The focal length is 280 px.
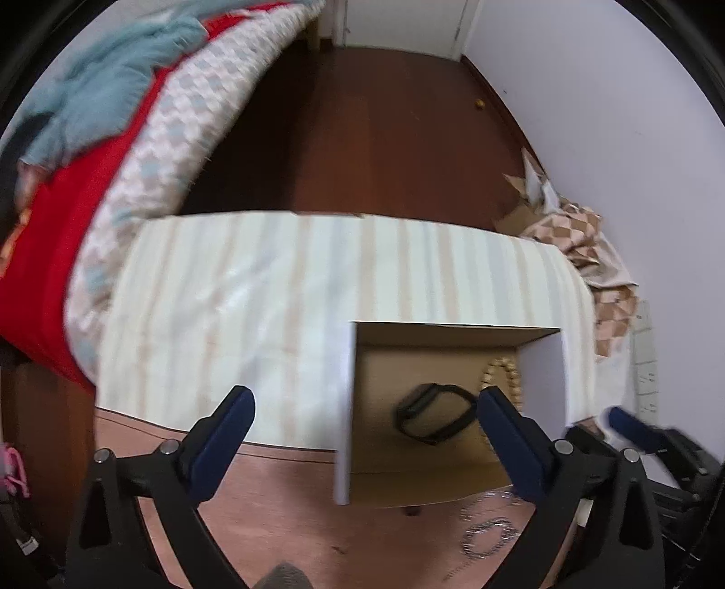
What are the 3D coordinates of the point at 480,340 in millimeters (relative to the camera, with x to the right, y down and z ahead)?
(97, 28, 219)

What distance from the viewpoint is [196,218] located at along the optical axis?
0.27 meters

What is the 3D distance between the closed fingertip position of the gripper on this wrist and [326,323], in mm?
122

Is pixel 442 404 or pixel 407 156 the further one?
pixel 407 156

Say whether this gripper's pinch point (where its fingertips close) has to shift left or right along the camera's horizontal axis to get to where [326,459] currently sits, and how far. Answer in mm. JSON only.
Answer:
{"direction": "left", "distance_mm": 32}

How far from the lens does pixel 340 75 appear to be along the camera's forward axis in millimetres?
1124

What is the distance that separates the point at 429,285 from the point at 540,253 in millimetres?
164

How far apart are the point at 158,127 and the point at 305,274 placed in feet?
1.30

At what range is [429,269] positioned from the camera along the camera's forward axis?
0.892ft

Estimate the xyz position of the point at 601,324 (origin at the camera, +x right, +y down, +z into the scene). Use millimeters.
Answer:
(615, 43, 525)

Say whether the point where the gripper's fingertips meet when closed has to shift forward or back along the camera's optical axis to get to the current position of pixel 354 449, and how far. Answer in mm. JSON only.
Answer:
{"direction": "forward", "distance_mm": 82}

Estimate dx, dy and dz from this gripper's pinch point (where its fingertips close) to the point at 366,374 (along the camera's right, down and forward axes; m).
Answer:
(0.002, 0.023, 0.103)

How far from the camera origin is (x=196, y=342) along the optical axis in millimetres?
227

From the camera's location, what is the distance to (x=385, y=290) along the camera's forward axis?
26.1cm

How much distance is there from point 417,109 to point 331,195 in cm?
70.9

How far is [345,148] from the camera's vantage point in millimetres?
912

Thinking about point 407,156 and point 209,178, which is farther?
point 407,156

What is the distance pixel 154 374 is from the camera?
0.21 m

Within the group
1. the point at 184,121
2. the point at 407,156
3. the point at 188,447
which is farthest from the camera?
the point at 407,156

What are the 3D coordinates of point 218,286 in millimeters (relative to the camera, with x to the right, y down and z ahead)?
(-144, -21, 247)

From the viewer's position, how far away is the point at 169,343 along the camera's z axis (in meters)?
0.22

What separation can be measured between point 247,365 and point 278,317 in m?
0.05

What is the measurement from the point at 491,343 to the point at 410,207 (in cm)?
71.5

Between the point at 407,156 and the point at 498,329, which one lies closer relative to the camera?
the point at 498,329

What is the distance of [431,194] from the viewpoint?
87.7cm

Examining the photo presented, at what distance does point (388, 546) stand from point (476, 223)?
917mm

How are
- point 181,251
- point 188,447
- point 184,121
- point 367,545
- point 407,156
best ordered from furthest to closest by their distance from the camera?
point 407,156, point 184,121, point 181,251, point 367,545, point 188,447
